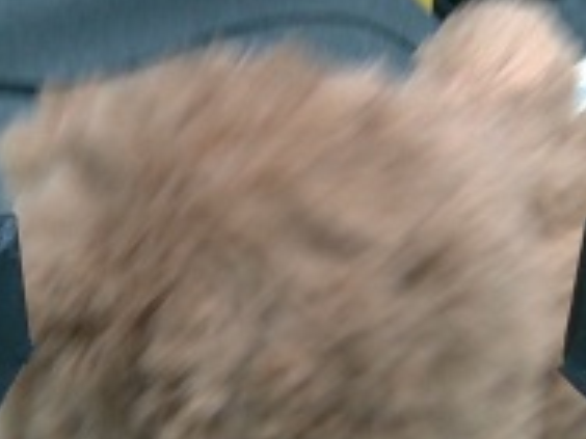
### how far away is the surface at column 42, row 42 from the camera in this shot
Roughly 1.45 meters

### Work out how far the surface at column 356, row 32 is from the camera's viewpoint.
Roughly 1.56 meters

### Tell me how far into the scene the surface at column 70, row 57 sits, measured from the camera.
Roughly 1.43 meters

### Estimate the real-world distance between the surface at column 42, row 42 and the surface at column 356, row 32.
Roughly 0.71 meters

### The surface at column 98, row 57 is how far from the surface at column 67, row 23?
Roughly 0.14 meters

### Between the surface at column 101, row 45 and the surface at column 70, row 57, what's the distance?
Roughly 0.08 meters

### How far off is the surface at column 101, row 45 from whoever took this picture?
Roughly 1.46 meters

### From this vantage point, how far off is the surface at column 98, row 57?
Roughly 1.44 meters

